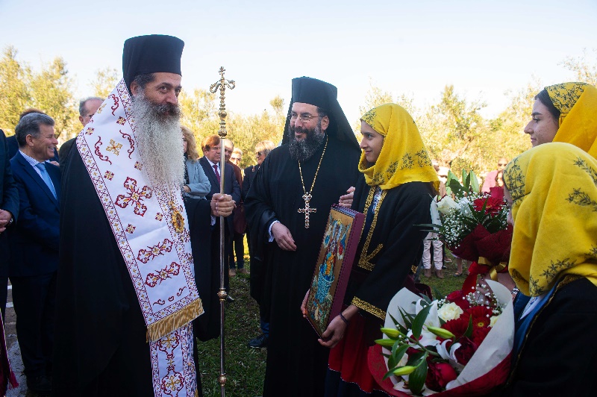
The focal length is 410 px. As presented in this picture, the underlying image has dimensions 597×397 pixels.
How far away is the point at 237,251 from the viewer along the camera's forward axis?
27.5 feet

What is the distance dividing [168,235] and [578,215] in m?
2.03

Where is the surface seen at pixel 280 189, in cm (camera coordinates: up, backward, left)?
(8, -366, 16)

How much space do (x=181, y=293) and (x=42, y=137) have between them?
2579mm

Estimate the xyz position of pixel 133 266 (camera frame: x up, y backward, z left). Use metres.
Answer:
(-0.38, -2.29, 0.92)

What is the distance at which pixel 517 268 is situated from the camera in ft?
4.79

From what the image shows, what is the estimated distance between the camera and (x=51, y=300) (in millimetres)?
4023

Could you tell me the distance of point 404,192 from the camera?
8.36 ft

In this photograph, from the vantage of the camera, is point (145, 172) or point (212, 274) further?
point (212, 274)

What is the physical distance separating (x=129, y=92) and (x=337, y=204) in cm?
177

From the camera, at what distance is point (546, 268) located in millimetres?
1316

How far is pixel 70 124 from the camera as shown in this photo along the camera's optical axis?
99.5ft

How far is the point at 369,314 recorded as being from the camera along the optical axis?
8.07ft

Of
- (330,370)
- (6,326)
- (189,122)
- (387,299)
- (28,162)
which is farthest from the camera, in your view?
(189,122)

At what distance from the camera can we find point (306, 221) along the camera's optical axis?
3.42 metres

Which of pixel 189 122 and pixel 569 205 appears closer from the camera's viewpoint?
pixel 569 205

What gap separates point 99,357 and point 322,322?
1261 millimetres

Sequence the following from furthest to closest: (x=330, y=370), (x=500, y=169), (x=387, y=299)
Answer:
(x=500, y=169), (x=330, y=370), (x=387, y=299)

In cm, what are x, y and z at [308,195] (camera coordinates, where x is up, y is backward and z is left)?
(2, -351, -9)

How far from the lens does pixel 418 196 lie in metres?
2.49

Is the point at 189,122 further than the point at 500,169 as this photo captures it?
Yes

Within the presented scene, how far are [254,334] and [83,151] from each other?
3.70 m

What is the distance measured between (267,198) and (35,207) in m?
2.22
